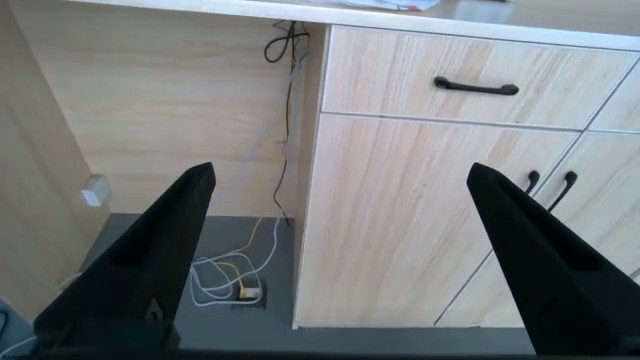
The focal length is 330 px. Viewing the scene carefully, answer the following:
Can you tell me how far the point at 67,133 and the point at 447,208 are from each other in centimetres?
106.7

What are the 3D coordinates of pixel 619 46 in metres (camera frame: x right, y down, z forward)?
(0.436, -0.202, 0.461)

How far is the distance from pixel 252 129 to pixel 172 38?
0.33 meters

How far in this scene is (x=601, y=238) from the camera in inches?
33.14

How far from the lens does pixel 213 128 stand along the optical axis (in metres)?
1.01

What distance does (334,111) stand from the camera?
0.49 metres

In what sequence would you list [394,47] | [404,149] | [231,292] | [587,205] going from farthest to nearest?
[231,292]
[587,205]
[404,149]
[394,47]

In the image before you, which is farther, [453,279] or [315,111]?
[453,279]

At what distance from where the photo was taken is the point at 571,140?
0.58 m

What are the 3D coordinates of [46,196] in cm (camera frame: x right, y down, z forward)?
(-74.4, 2.8, 88.4)

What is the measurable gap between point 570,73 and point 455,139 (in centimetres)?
18.7

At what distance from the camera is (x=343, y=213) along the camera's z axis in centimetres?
65.2

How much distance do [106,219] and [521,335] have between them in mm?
1498

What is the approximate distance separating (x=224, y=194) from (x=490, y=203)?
115.6 centimetres

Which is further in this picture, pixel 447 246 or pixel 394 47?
pixel 447 246

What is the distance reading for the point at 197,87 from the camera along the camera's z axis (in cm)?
91.1

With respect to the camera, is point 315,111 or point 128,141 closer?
point 315,111

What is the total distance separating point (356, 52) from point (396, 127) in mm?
142

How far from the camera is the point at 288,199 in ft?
4.03

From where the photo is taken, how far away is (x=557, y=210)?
72.4 centimetres

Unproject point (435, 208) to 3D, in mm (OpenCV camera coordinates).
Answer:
(244, 46, 671)

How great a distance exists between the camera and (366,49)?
433mm

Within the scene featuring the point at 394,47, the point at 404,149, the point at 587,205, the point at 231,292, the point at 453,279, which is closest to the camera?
the point at 394,47
